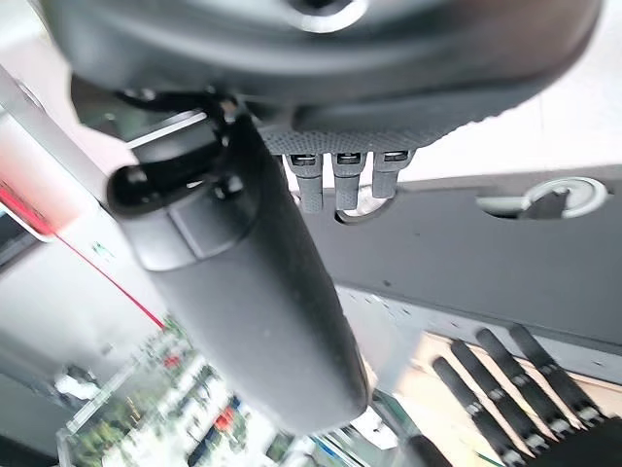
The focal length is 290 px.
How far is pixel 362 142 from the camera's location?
0.257 feet

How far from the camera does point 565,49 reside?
1.89 inches

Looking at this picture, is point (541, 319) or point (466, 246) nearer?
point (541, 319)

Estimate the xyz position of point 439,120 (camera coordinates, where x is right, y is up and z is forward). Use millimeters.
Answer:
(27, 26, 61)

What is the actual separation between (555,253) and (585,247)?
1.55 inches

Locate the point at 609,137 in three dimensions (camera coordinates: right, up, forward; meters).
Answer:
(0.529, 0.184, 0.502)

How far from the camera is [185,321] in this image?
0.068 m

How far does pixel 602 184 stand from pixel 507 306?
32.2 cm

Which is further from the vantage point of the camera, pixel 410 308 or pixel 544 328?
pixel 410 308

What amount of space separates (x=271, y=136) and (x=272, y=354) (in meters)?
0.056

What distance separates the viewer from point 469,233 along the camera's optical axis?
594 millimetres

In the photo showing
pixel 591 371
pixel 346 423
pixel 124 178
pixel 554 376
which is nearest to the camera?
pixel 124 178

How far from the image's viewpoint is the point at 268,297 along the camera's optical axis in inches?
2.58

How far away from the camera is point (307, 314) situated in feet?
0.246

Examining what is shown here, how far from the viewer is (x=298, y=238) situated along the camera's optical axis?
72mm

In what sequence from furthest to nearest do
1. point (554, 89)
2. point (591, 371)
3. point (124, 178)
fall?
point (554, 89) → point (591, 371) → point (124, 178)

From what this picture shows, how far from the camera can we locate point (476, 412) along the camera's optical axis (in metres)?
0.228

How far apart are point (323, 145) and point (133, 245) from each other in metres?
0.053

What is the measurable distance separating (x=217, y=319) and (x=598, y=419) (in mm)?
284

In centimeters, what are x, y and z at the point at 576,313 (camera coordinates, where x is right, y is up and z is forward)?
(36.7, -9.7, 39.6)

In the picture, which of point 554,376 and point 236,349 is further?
point 554,376

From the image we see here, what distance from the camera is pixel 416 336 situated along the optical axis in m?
0.583

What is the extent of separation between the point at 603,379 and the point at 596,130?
42.0 centimetres
